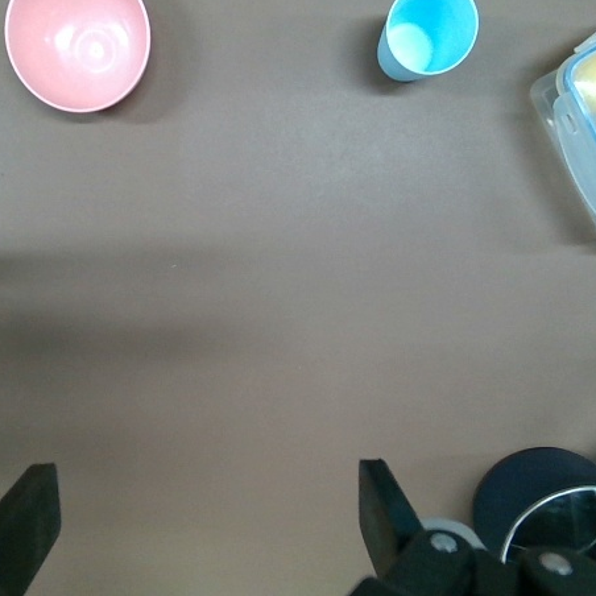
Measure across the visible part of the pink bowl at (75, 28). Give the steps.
Real span ≈ 13.1 cm
Opposite edges: (5, 37), (149, 37)
Span in the image = 149 - 5 = 144 px
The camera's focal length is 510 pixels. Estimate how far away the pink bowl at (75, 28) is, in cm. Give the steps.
Distance = focal length × real span / span in the image = 510 × 13.1 / 144 = 46.4 cm
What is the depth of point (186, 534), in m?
0.608
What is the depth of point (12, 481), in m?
0.601
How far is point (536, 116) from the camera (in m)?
0.507
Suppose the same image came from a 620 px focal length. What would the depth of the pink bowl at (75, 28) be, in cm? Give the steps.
Distance = focal length × real span / span in the image = 620 × 13.1 / 144 = 56.4 cm
